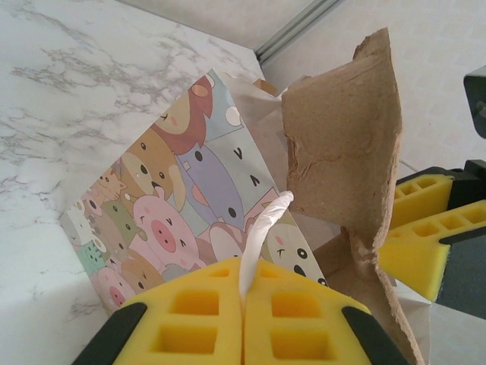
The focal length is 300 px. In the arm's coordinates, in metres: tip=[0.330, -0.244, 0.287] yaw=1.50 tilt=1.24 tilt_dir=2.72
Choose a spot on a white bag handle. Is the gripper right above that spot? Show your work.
White bag handle: at (255, 237)
Spot straight below the gripper: (28, 332)
Offset right in the image ~ -0.013 m, after correcting for the viewing angle (in raw pixels, the point is right of the landing spot)
Offset up in the image ~ 0.003 m
Image right, in the arm's axes = (cos(yaw), sin(yaw)) = (cos(1.50), sin(1.50)) = (0.071, 0.997)
Image up, in the arm's axes = (-sin(yaw), cos(yaw)) = (-0.997, 0.071)
Move = offset right * image right + offset up * image up = -0.013 * (0.071, 0.997) + 0.003 * (-0.997, 0.071) = (-0.004, -0.013) m
Goal = tip + move = (0.330, -0.244) + (-0.004, -0.013) = (0.326, -0.257) m
Distance to move = sqrt((-0.004)**2 + (-0.013)**2) = 0.014 m
Lined up (within 0.02 m)? 0.014 < 0.02, so yes
